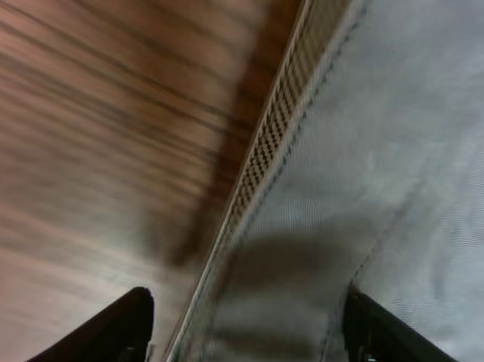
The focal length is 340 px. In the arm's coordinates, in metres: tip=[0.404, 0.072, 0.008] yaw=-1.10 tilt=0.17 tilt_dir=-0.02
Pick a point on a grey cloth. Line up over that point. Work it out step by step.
Grey cloth: pixel (418, 207)
Spot straight below the gripper: (246, 280)
Gap right in the image ≈ 0.055 m
Gap up in the image ≈ 0.024 m
Image right, in the arm's axes = (cos(yaw), sin(yaw)) = (cos(-1.10), sin(-1.10)) = (0.454, -0.891)
Image up, in the arm's axes = (-sin(yaw), cos(yaw)) = (0.891, 0.454)
Move = gap right × image right + gap up × image up = 0.055 × (0.454, -0.891) + 0.024 × (0.891, 0.454) = (0.046, -0.038) m
New position = tip + move = (0.404, 0.072) + (0.046, -0.038) = (0.450, 0.034) m
Distance to move = √(0.046² + (-0.038)²) = 0.060 m
Lined up before the move (within 0.02 m)? 0.060 ≥ 0.02, so no
